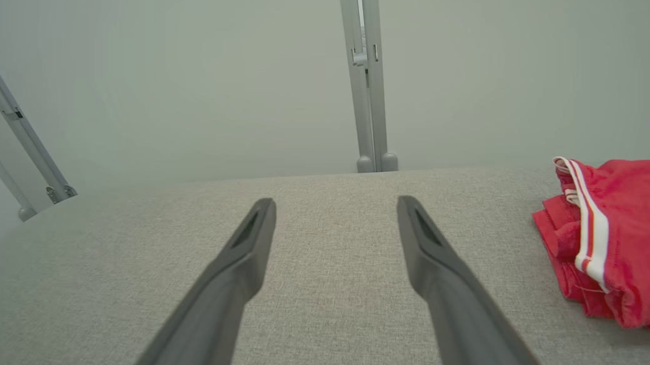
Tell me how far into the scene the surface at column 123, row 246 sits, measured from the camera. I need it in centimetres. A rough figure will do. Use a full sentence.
In this image, the depth of the surface at column 123, row 246 is roughly 38 centimetres.
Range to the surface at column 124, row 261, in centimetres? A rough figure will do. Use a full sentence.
Looking through the camera, the surface at column 124, row 261 is about 35 centimetres away.
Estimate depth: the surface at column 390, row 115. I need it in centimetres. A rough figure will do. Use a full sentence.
The distance between the lens and the surface at column 390, row 115 is 68 centimetres.
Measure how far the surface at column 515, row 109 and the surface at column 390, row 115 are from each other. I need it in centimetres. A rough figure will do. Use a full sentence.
Between the surface at column 515, row 109 and the surface at column 390, row 115, the distance is 25 centimetres.
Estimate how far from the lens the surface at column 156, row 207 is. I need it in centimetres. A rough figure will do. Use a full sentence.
The surface at column 156, row 207 appears at a camera distance of 45 centimetres.
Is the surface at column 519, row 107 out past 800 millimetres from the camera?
No.
